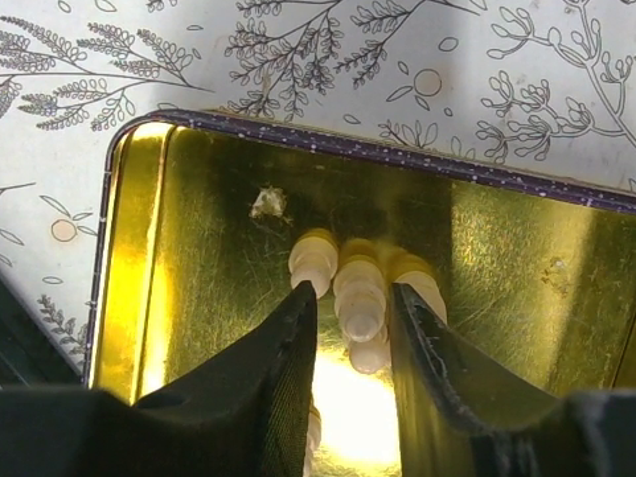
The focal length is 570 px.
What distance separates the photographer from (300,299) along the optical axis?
0.416ft

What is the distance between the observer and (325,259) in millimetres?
183

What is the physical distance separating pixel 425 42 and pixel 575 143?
0.201 ft

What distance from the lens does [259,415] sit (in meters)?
0.07

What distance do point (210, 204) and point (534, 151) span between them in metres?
0.11

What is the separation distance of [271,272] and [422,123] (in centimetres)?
7.2

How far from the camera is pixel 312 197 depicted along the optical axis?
0.19m

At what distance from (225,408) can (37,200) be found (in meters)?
0.16

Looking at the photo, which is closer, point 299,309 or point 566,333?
point 299,309

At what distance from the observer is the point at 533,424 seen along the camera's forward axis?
0.131 ft

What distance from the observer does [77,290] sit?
0.21m

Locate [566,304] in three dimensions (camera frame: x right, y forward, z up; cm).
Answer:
(8.8, 19.6, -2.3)

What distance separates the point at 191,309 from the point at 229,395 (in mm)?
133

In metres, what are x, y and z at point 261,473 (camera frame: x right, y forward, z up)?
(-0.006, 0.066, -0.027)

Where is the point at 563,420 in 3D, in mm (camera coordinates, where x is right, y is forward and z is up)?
(15, 34, -11)

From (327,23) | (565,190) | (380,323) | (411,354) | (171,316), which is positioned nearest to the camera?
(411,354)

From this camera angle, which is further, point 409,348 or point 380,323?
point 380,323

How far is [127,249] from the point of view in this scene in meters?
0.17

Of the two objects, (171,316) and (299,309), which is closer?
(299,309)

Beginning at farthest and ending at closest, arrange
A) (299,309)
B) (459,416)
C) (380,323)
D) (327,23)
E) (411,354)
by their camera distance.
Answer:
(327,23) → (380,323) → (299,309) → (411,354) → (459,416)

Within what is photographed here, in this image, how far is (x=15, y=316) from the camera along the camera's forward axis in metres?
0.20

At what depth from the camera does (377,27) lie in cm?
18.2
